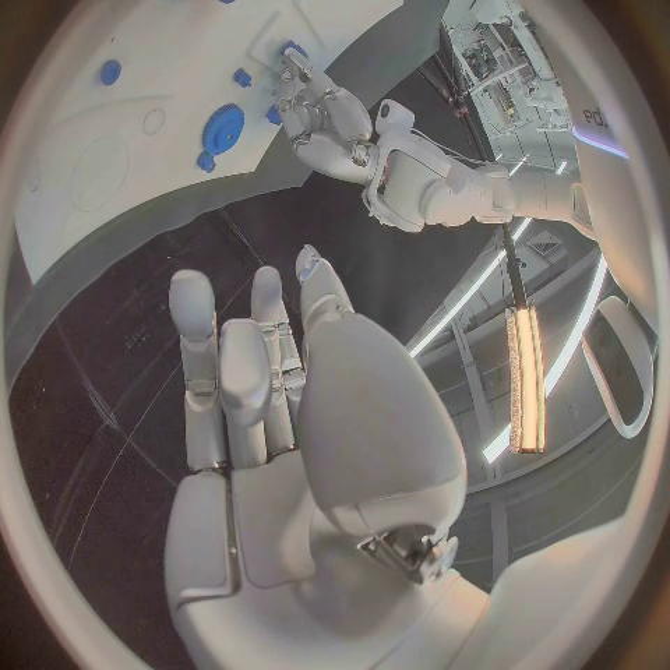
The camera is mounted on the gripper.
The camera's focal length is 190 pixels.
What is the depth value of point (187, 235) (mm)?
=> 624 mm
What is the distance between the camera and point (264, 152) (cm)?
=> 30 cm
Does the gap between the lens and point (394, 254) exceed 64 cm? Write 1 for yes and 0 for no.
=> 1
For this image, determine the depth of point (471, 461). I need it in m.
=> 1.74 m
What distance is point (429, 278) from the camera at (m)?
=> 1.18 m
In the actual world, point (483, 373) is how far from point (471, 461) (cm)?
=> 98 cm
